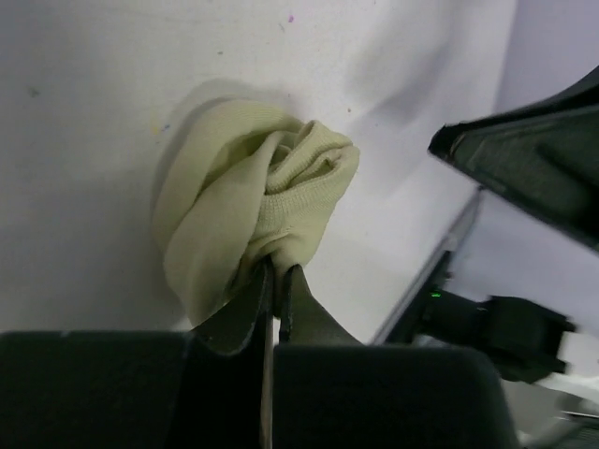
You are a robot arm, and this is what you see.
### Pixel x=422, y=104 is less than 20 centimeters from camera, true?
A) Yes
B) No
B)

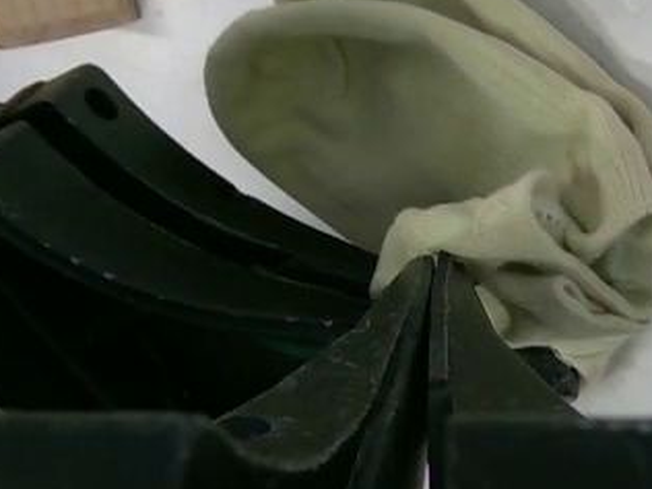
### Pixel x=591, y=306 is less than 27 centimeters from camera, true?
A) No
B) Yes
B)

